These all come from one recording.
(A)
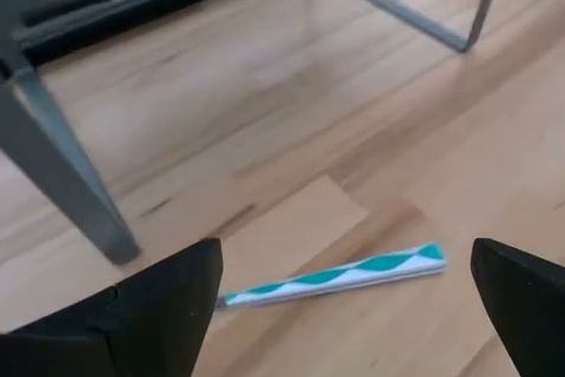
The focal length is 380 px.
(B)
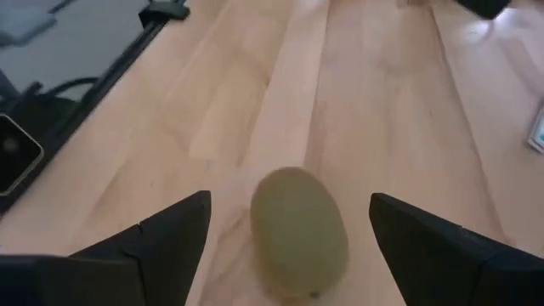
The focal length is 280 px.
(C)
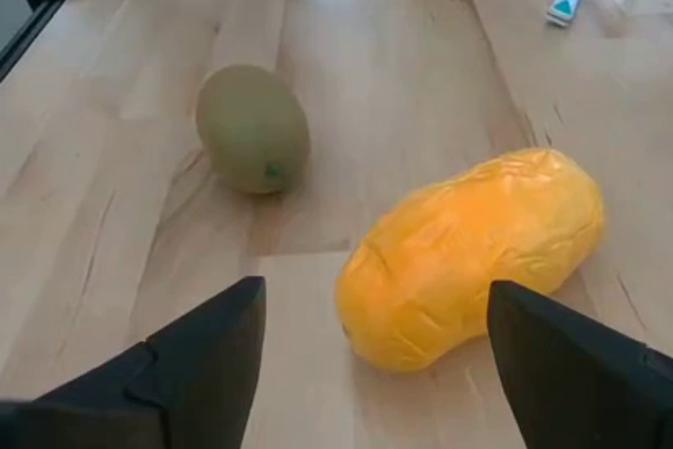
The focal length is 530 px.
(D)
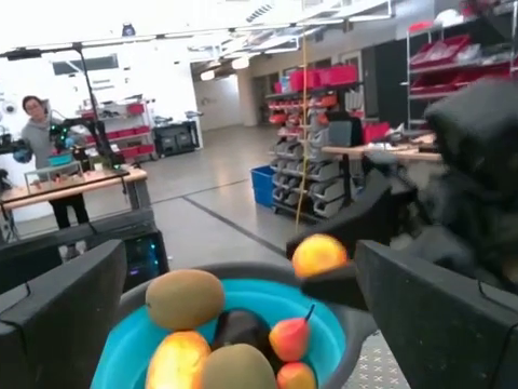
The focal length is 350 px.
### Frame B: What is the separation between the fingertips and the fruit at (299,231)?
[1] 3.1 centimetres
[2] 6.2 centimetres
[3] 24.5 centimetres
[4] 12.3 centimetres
1

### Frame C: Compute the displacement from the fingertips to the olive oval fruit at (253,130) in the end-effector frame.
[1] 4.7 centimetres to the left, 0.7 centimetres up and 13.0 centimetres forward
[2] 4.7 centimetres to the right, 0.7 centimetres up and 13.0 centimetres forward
1

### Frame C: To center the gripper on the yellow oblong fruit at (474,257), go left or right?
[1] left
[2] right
2

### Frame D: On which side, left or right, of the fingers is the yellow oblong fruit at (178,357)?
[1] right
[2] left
2

